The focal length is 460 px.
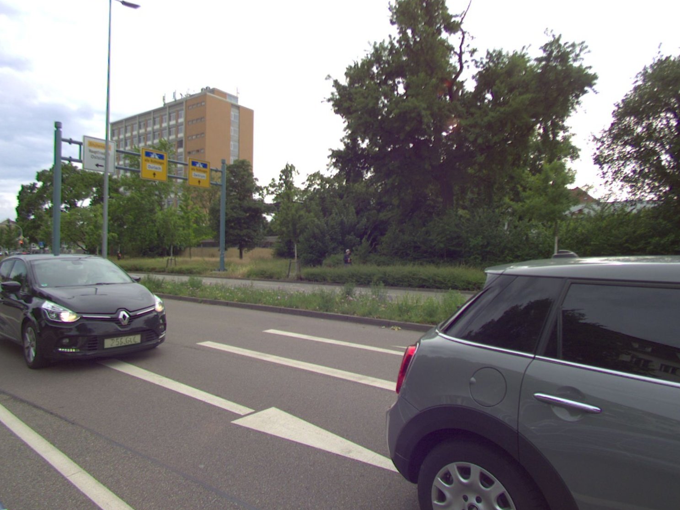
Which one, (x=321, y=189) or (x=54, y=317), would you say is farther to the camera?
(x=321, y=189)

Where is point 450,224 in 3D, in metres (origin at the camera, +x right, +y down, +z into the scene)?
(7.29, -1.97, 30.47)

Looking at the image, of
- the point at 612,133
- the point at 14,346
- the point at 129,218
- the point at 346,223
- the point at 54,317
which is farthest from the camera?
the point at 129,218

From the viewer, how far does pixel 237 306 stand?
11507mm

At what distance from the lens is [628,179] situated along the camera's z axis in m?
21.5

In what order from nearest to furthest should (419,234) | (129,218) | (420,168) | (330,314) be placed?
(330,314), (419,234), (420,168), (129,218)

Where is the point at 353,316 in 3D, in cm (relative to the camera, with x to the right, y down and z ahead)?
(26, 120, 923)

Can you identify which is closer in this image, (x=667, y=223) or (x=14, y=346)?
(x=14, y=346)

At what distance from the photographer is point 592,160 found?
83.0 feet

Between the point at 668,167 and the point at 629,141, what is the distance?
6.55 feet

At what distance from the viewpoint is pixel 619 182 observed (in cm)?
2452

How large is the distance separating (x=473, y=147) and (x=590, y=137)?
551 centimetres

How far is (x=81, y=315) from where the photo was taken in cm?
559

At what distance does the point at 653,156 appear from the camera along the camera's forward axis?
21.0 m

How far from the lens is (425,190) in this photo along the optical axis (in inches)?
1431

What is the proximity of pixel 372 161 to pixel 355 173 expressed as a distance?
1.44 m

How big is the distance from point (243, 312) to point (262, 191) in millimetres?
40874

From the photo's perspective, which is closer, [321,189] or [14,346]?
[14,346]

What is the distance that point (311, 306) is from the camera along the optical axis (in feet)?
35.3

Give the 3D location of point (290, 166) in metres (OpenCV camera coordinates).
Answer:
(-5.71, -9.82, 51.64)

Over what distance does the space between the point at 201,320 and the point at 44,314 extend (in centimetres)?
405

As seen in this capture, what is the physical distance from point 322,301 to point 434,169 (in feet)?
71.0

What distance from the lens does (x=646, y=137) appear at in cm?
2291
